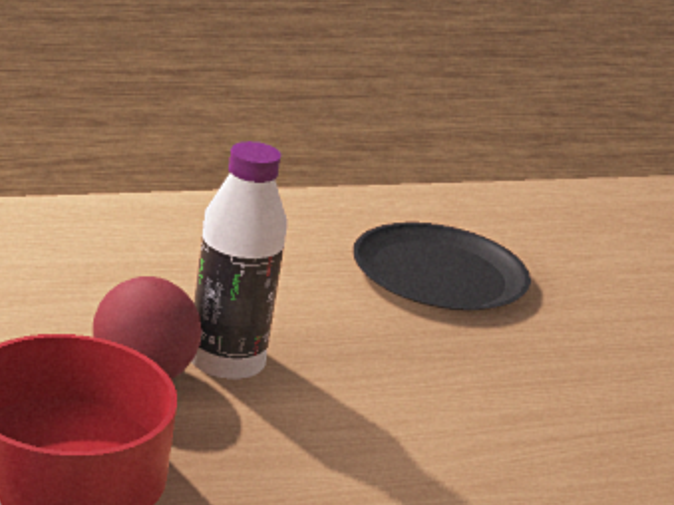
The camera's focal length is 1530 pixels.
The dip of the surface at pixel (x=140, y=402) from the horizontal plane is 90°.
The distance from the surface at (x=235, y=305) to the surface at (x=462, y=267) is 258mm.
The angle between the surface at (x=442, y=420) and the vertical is 90°.
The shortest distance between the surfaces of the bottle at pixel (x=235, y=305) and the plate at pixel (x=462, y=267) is 122mm.
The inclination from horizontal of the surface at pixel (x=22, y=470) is 90°.
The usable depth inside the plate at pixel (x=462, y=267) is 8mm.
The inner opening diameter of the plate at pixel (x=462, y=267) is 122mm.
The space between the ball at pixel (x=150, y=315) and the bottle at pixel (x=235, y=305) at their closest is 4mm.
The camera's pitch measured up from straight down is 63°.
